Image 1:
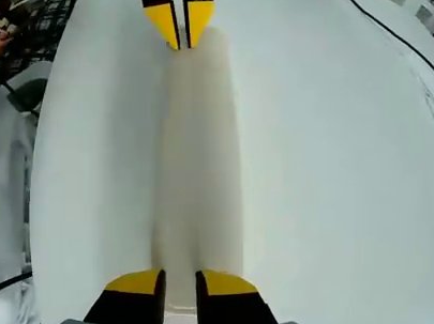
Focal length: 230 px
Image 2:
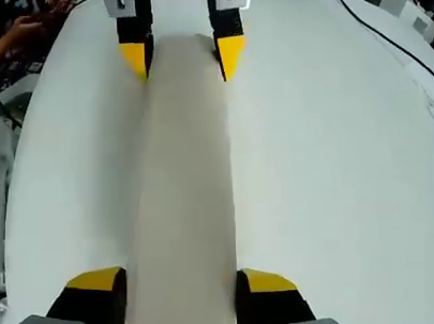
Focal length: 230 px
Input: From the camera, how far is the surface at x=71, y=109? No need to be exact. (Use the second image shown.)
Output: 17 cm.
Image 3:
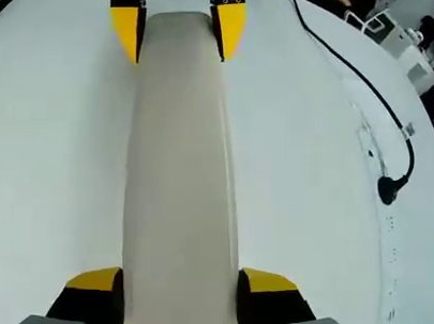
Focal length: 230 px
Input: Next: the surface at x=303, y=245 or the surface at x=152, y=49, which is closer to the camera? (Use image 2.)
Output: The surface at x=303, y=245.
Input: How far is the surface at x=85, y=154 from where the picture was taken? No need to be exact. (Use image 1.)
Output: 17 cm.
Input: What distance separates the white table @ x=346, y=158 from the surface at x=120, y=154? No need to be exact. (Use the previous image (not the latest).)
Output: 18 cm.
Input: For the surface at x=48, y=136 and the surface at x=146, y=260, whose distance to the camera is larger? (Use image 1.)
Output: The surface at x=48, y=136.
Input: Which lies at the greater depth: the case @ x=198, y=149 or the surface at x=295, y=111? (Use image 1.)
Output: The surface at x=295, y=111.
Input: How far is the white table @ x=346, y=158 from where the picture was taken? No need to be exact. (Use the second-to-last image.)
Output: 17 cm.
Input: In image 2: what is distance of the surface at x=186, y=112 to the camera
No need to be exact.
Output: 12 cm.
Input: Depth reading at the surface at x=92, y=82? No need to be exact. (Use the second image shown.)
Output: 19 cm.
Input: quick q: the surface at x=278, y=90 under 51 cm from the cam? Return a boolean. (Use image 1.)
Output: True
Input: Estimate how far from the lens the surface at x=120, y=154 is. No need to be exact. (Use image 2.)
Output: 15 cm.
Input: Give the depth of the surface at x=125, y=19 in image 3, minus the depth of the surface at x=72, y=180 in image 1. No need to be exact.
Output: -3 cm.
